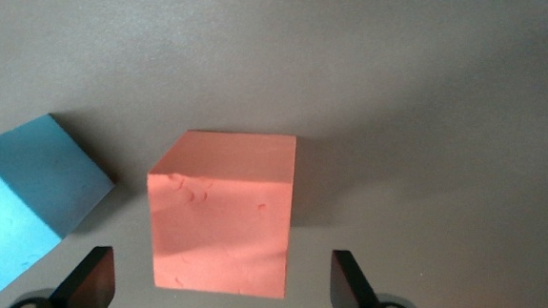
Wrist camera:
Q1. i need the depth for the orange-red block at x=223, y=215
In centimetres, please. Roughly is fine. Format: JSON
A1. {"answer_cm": 16}

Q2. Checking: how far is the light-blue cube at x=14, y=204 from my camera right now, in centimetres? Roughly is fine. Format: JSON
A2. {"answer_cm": 17}

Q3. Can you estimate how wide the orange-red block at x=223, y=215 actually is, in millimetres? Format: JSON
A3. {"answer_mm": 60}

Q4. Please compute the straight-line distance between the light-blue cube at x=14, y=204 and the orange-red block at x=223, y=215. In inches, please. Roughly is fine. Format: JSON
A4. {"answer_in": 4}

